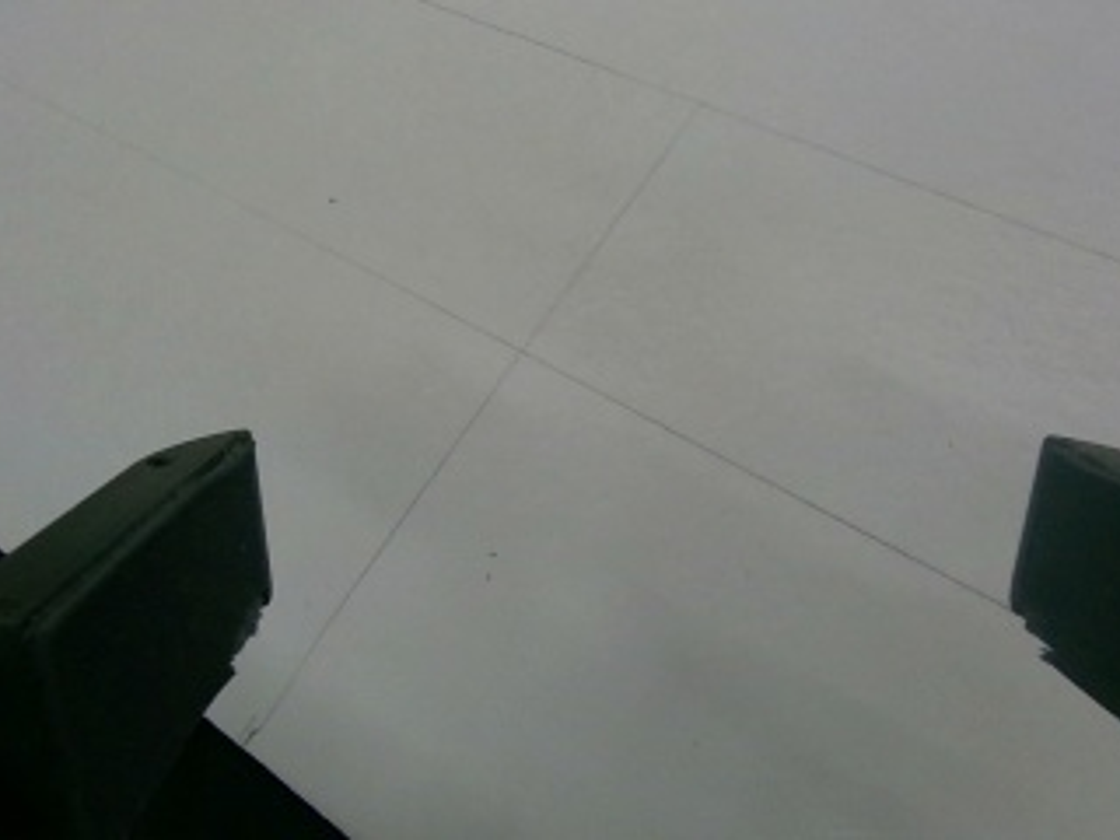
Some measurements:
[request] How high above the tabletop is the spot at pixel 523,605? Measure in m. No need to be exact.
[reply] It's 0.00 m up.
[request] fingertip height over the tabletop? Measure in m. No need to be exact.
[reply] The tips are 0.06 m up.
